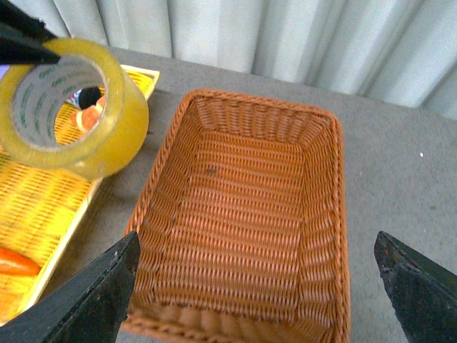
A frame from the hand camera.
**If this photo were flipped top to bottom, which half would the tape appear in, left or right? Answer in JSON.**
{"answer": "left"}

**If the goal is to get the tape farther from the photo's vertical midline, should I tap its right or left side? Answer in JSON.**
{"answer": "right"}

